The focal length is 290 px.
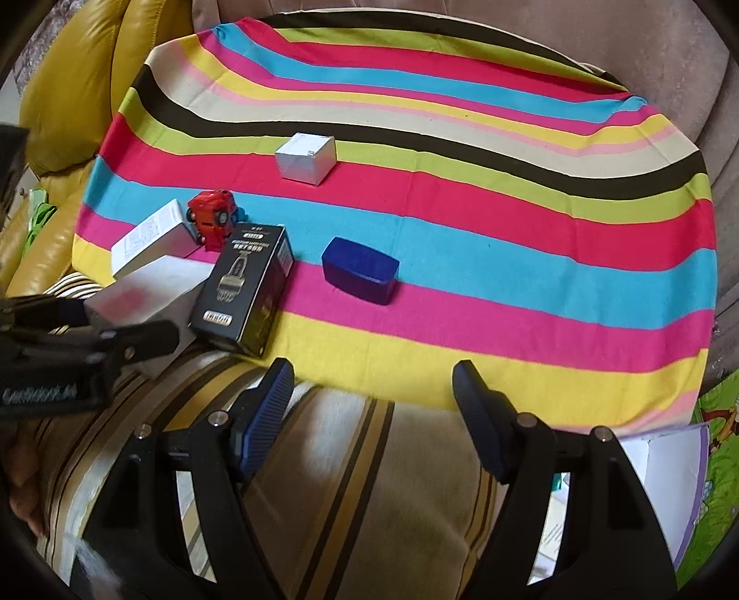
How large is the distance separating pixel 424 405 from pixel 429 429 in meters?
0.029

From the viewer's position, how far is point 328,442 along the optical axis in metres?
0.112

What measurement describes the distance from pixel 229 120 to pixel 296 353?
1.257 ft

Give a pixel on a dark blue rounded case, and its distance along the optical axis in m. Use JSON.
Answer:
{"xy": [360, 273], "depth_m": 0.177}

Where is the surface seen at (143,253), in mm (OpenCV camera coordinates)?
(-190, -28, 177)

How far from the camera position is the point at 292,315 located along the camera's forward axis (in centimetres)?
18.9

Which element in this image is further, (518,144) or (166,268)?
(518,144)

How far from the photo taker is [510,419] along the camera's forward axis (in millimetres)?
74

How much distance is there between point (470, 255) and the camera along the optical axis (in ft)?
0.717

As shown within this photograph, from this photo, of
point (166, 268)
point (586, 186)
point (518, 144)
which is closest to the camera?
point (166, 268)

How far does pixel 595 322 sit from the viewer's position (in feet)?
0.611

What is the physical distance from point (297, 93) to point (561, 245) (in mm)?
457

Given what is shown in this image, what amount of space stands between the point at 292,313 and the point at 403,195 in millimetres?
147

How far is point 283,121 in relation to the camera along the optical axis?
333mm

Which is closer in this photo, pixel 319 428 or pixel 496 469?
pixel 496 469

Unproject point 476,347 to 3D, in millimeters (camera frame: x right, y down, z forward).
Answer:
(70, 41, 180)

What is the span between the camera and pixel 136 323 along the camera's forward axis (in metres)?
0.105

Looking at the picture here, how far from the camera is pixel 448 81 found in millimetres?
405
